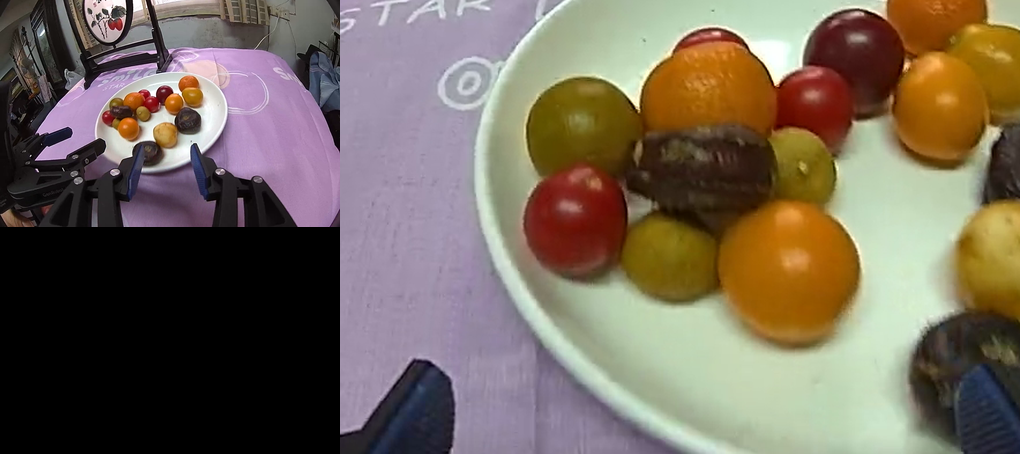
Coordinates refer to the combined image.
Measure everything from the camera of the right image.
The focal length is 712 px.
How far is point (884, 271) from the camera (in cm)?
22.0
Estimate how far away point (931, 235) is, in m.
0.231
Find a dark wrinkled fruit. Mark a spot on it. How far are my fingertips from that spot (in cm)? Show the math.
Where the fingertips would meet: pixel (700, 358), depth ≈ 13.1 cm
Dark wrinkled fruit: pixel (704, 170), depth ≈ 18.7 cm
Forward = object depth − fingertip depth = 18.7 − 13.1 = 5.6 cm
Right of the fingertips ≈ 0.1 cm
Down from the fingertips ≈ -3.5 cm
Total distance = √(forward² + right² + down²) = √(5.6² + 0.1² + (-3.5)²) = 6.6 cm
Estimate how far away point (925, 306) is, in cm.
21.0
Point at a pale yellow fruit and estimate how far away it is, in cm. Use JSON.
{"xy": [1016, 257], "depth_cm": 18.3}
